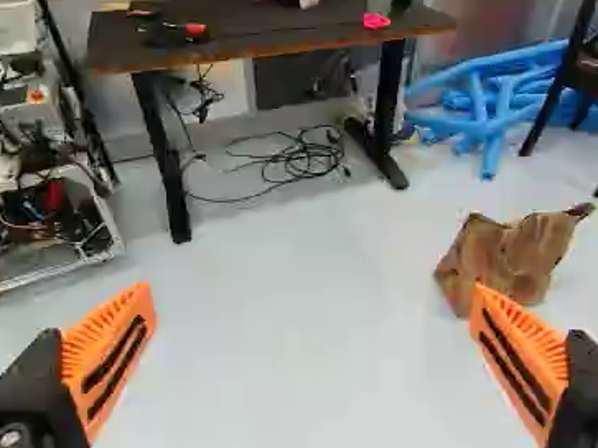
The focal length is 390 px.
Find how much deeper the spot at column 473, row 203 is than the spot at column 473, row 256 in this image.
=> about 49.4 centimetres
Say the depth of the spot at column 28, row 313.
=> about 118.5 centimetres
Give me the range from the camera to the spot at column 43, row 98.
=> about 109.3 centimetres
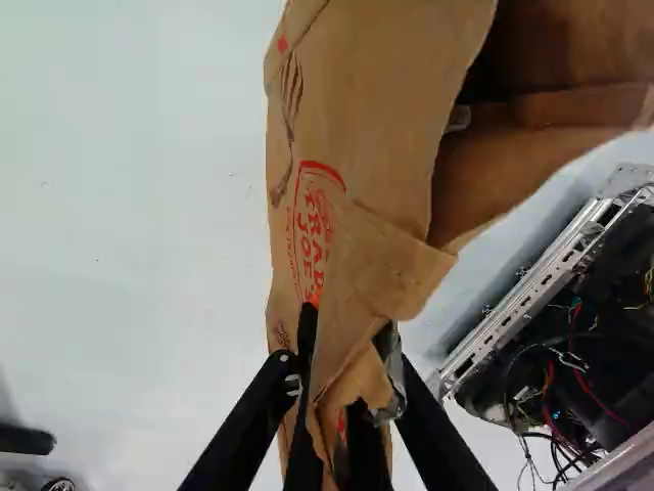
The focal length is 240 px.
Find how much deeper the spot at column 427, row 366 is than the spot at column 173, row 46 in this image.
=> about 28.0 centimetres
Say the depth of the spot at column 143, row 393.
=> about 58.5 centimetres
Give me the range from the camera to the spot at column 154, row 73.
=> about 33.5 centimetres
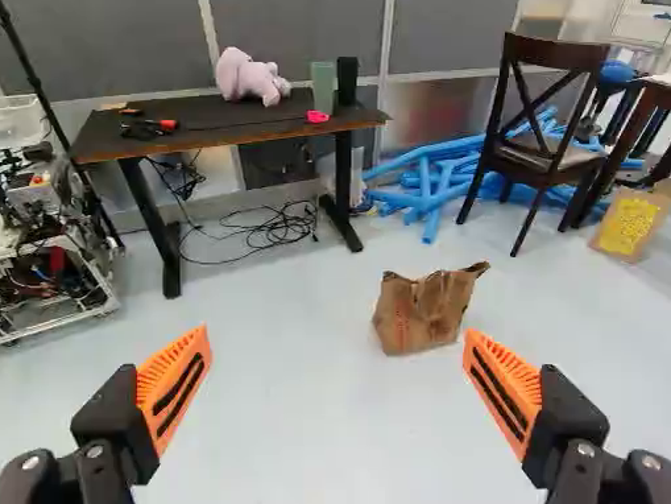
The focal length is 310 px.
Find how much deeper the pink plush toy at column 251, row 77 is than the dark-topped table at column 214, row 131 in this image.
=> about 22.0 centimetres
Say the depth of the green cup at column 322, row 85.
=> about 118.5 centimetres
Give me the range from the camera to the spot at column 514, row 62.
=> about 123.7 centimetres
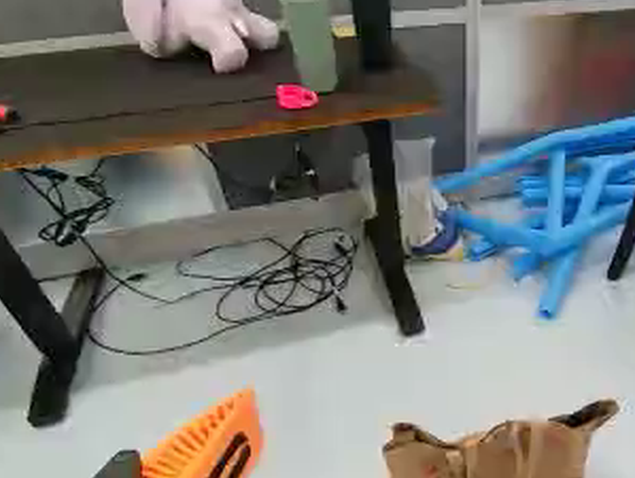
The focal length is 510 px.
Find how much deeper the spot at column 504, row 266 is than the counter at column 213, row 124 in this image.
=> about 50.3 centimetres
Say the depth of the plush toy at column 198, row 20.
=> about 125.5 centimetres
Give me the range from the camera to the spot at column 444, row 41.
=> about 157.7 centimetres
